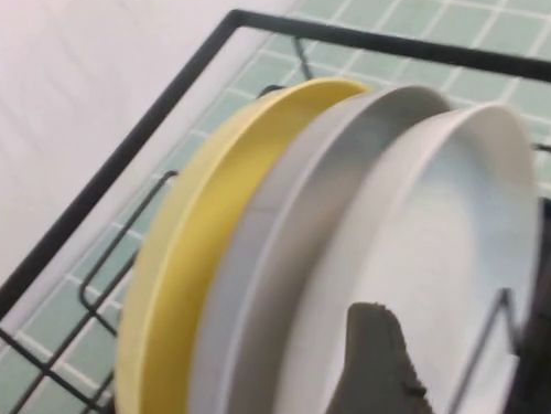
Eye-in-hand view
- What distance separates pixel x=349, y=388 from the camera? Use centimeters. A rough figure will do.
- 8cm
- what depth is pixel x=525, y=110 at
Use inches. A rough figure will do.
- 17in
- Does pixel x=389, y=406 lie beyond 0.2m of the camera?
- no
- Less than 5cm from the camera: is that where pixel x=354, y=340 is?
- no
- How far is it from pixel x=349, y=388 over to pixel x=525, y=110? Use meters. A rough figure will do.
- 0.39m
